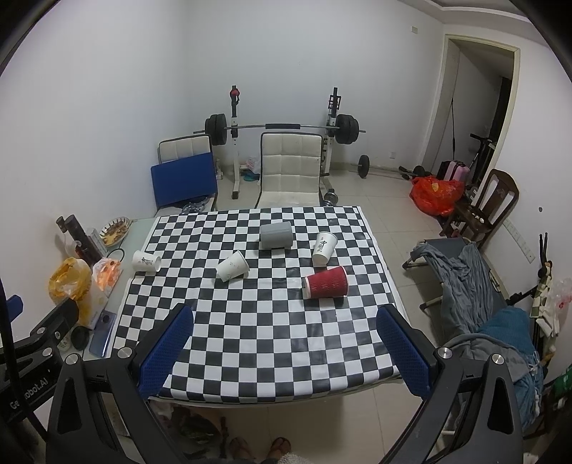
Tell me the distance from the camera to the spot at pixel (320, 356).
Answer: 0.478 m.
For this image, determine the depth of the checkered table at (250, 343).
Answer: 0.496 m.
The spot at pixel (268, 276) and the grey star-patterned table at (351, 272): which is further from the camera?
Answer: I can't see the grey star-patterned table here.
